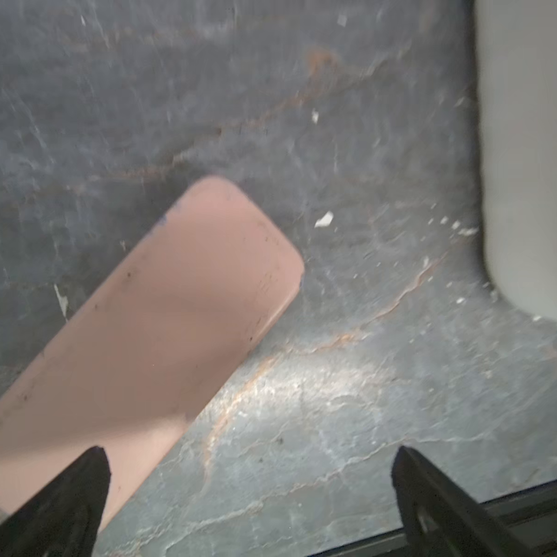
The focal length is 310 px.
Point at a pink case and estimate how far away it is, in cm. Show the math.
Pixel: (137, 347)
Opposite edges: (75, 313), (197, 416)
Apparent span = sqrt((197 - 75)^2 + (416 - 313)^2) = 160 px
Real span ≈ 6.5 cm
Distance from the camera = focal length * real span / apparent span = 310 * 6.5 / 160 = 12.6 cm
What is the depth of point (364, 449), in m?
0.193
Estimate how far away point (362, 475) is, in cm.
19.4
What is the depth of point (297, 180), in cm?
17.5
